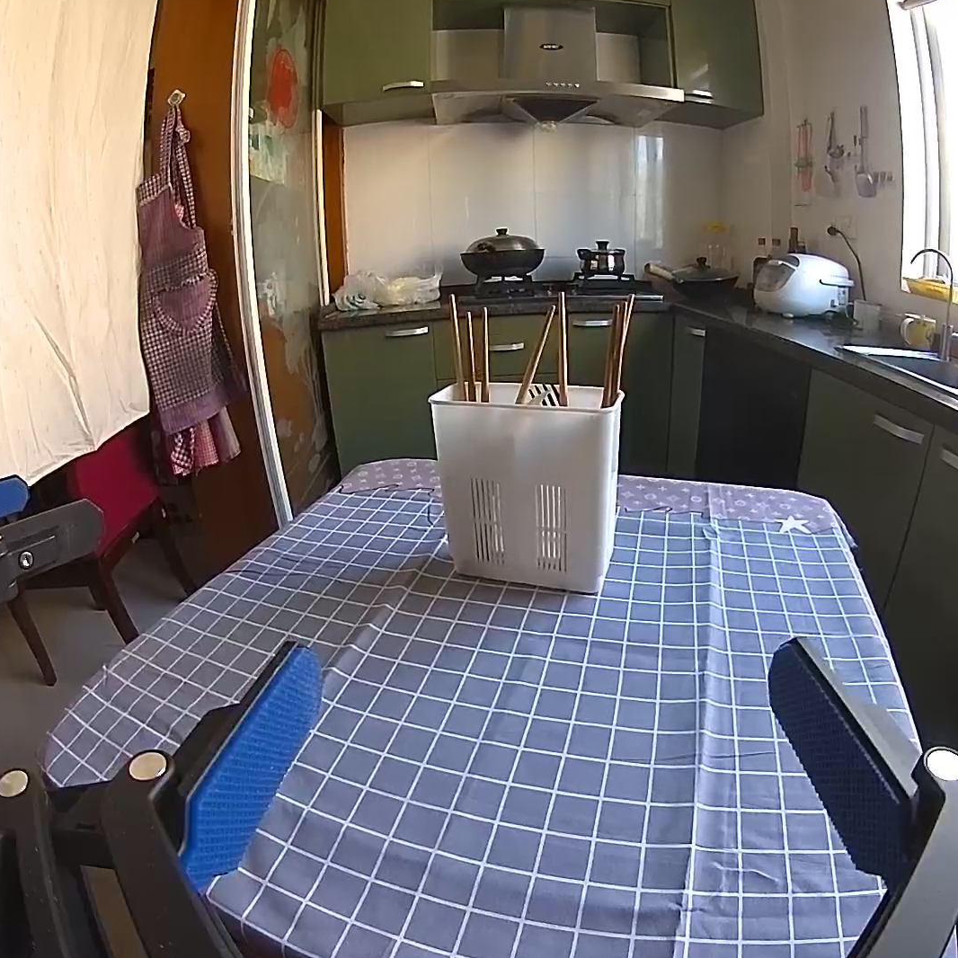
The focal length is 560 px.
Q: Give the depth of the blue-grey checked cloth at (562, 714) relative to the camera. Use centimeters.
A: 33.2 centimeters
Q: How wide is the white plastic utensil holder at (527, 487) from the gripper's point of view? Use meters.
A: 0.140 meters
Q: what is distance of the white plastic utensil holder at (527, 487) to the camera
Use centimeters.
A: 42.1 centimeters
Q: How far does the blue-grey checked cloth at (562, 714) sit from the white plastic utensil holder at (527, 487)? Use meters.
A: 0.172 meters
